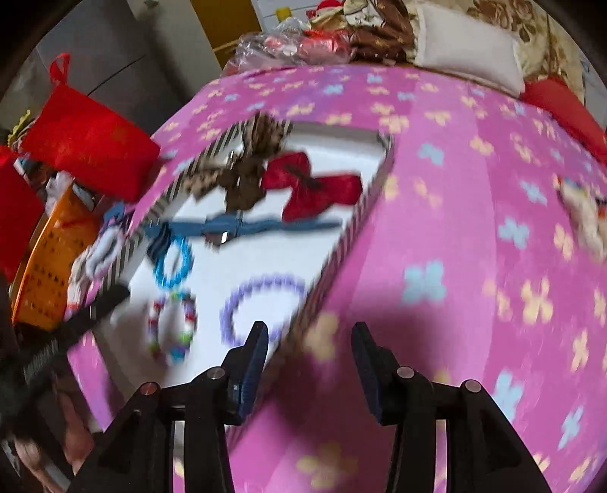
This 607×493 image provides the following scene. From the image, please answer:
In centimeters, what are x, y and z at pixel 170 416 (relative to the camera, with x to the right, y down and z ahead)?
(-4.9, 5.3, 6.1)

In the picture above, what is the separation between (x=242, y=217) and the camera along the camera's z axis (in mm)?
223

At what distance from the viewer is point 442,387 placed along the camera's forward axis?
66mm

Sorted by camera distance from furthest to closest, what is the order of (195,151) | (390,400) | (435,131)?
(195,151)
(435,131)
(390,400)

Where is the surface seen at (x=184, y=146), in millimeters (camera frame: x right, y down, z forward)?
(-241, -242, 371)

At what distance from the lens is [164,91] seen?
81.1cm

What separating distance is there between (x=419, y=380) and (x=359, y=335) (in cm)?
3.9

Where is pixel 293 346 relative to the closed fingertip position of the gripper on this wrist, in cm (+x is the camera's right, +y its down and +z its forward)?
(-1.0, 1.7, 2.6)

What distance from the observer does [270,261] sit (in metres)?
0.20

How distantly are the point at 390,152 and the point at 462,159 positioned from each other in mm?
106

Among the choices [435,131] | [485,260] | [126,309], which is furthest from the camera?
[435,131]

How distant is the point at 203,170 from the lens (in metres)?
0.24

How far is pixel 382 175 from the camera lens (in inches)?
7.66

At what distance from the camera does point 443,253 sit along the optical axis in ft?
0.55

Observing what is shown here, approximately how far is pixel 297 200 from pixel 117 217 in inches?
12.53

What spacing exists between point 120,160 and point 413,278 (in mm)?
422

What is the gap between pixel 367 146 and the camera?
0.22 meters

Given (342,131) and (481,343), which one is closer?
(481,343)

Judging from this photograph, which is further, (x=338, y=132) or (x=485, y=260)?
(x=338, y=132)

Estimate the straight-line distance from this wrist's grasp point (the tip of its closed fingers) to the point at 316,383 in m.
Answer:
0.04

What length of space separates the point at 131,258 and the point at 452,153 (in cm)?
40.4

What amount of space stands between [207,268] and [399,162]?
0.23 m

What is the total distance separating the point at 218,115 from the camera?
1.330 feet

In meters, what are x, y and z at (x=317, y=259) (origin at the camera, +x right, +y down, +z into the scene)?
(0.009, -0.008, 0.186)

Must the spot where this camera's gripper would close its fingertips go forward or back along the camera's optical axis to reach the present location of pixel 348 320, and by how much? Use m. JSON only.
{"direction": "forward", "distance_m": 0.032}

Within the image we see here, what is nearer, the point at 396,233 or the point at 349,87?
the point at 396,233

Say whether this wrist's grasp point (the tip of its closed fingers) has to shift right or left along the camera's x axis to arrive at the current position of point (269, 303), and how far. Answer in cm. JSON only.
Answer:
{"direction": "left", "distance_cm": 2.9}
